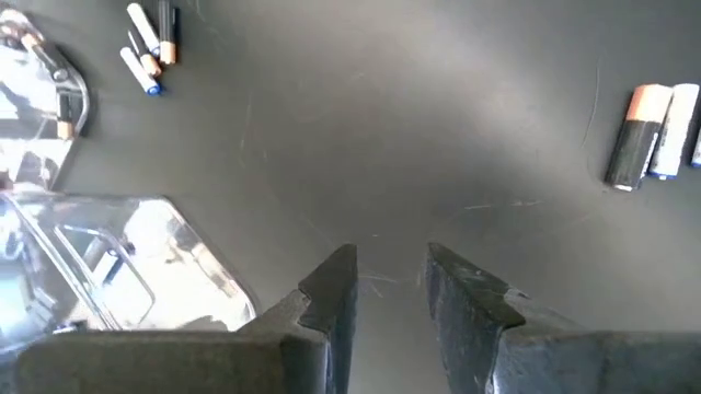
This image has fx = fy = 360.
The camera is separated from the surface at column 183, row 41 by 10.7 inches.
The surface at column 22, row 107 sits 13.6 inches from the camera.
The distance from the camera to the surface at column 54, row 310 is 14.3 inches.
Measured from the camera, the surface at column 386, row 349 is 9.4 inches away.
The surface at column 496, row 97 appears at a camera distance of 7.8 inches.
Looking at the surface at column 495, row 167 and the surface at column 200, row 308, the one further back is the surface at column 200, row 308.
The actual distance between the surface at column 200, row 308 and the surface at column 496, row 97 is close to 10.7 inches.
